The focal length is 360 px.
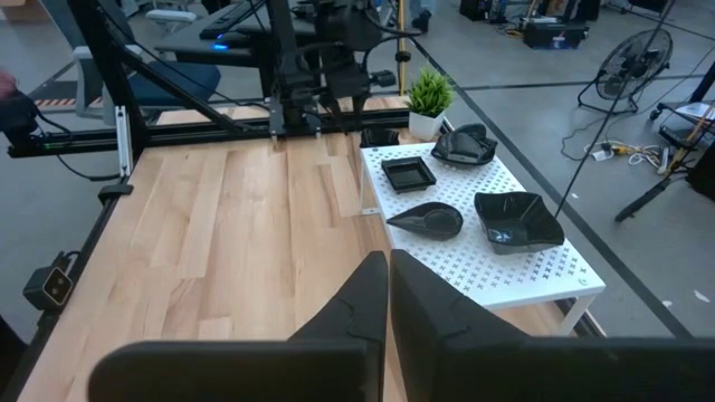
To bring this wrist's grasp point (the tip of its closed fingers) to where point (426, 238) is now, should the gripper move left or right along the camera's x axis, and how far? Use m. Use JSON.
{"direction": "right", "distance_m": 0.078}

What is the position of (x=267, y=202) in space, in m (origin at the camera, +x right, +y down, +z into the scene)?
(-0.170, -0.001, 0.705)

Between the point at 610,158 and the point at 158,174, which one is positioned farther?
the point at 610,158

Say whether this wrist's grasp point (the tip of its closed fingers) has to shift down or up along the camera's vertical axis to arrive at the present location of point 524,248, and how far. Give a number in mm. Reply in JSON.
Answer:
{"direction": "down", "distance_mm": 33}

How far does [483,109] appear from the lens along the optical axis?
115.00 inches

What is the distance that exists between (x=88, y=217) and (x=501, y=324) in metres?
0.818

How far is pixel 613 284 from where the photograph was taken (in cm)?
165.4

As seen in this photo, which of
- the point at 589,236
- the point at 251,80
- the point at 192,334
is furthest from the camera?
the point at 251,80

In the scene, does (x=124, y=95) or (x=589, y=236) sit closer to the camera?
(x=124, y=95)

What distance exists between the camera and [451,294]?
0.245 ft

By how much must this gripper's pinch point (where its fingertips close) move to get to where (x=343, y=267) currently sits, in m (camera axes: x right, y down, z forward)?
(-0.029, 0.086, 0.478)

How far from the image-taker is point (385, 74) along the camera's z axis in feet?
2.033

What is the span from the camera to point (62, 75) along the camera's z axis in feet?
9.797

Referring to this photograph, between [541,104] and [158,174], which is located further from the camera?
[541,104]

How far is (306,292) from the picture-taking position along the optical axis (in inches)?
21.69

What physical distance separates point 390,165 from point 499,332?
19.39 inches

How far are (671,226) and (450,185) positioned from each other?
2.119m

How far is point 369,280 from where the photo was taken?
3.18 inches

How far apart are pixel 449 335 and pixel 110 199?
2.665 feet

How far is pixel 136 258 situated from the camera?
1.952 ft

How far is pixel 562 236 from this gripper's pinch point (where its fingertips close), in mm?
371

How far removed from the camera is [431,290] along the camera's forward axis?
76mm

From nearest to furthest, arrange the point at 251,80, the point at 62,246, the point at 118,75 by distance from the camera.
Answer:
the point at 62,246 < the point at 118,75 < the point at 251,80

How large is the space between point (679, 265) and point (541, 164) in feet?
2.964

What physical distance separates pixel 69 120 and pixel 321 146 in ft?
2.111

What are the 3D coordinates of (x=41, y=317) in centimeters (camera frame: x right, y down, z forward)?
(-44.5, 16.3, 50.9)

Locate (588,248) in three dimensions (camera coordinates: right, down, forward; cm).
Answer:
(118.3, 23.1, 181.7)
